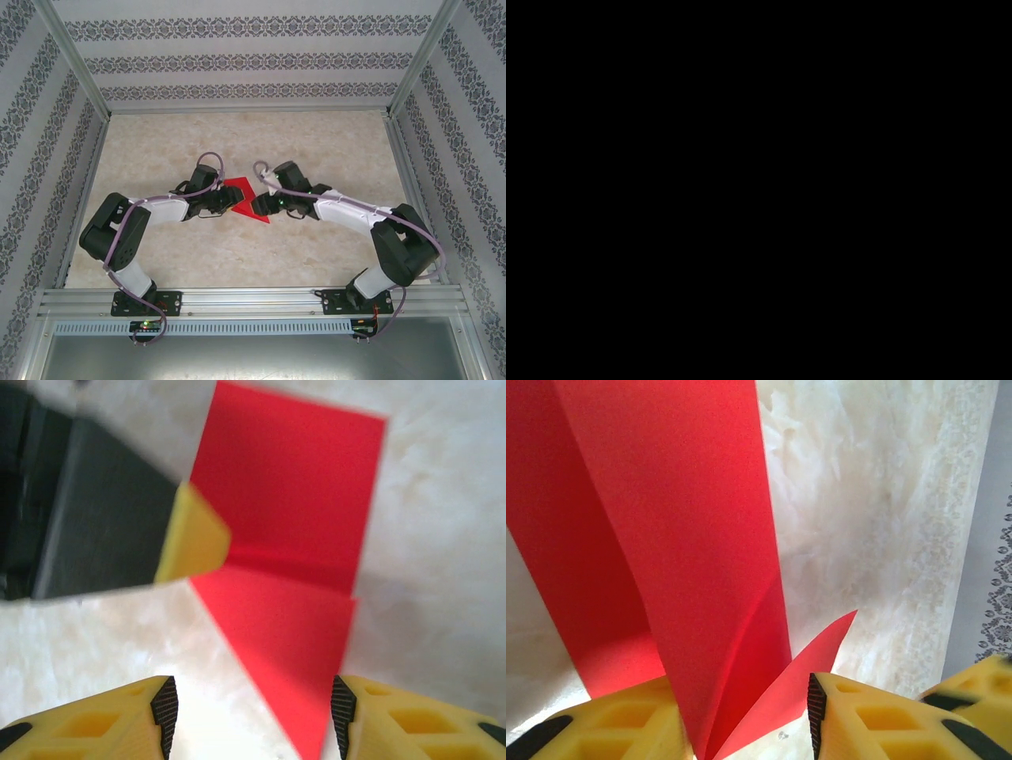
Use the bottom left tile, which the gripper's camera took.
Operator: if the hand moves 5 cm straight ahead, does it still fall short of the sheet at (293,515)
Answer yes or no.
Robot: Yes.
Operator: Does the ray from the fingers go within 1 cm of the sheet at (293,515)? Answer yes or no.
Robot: No.
